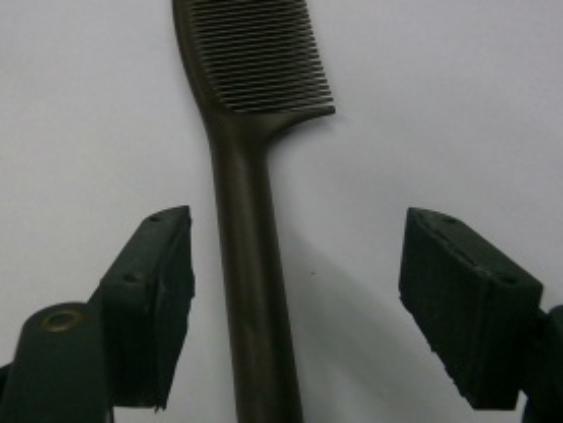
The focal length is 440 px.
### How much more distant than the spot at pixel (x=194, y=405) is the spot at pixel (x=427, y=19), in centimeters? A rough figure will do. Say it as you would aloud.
Three centimetres.

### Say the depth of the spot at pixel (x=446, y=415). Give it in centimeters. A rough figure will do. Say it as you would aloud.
Fourteen centimetres.

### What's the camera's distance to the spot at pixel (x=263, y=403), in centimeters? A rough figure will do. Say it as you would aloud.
Thirteen centimetres.

